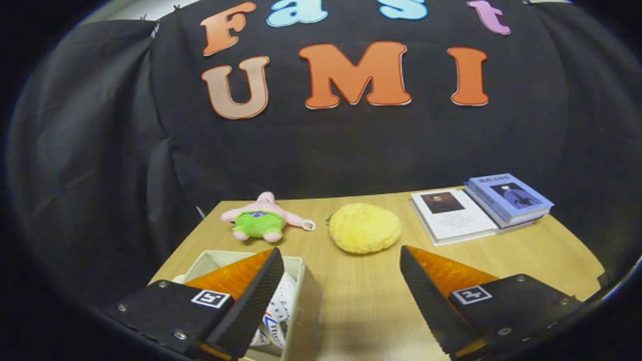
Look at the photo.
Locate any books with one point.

column 484, row 206

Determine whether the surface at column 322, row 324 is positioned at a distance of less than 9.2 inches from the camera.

No

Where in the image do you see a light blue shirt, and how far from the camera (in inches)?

Not in view

